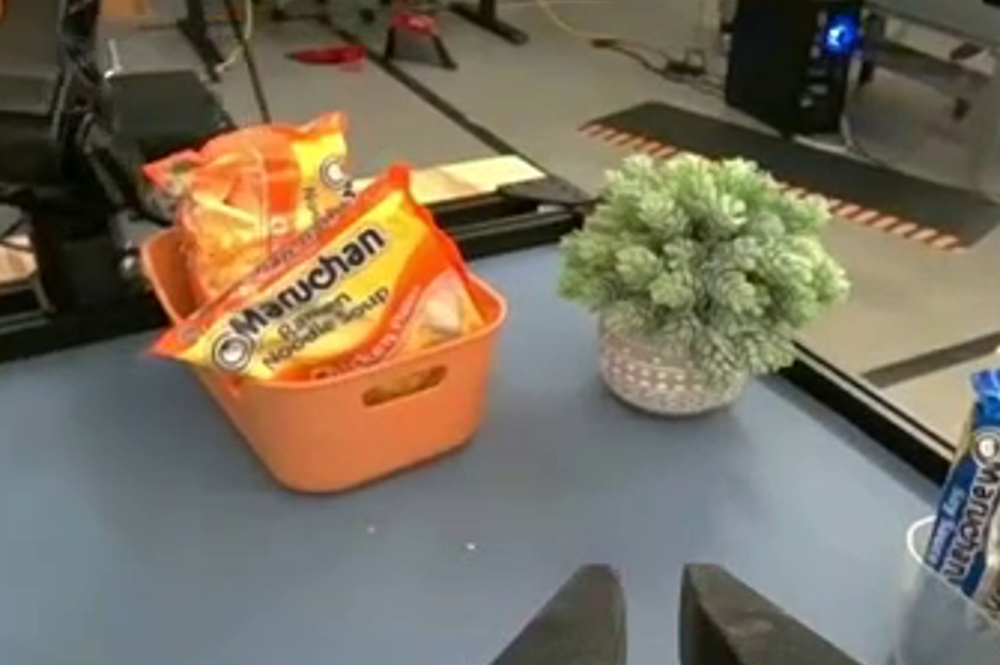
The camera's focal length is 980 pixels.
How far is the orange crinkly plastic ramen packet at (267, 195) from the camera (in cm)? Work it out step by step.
True size ≈ 9.9 cm
Endpoints: (183, 230), (343, 165)
Size in the image = sqrt((343 - 183)^2 + (230 - 165)^2) = 173 px
Distance from the camera = focal length * true size / size in the image = 980 * 9.9 / 173 = 56.1 cm
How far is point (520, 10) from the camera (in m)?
4.944
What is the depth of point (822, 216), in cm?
54.5
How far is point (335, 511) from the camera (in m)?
0.493
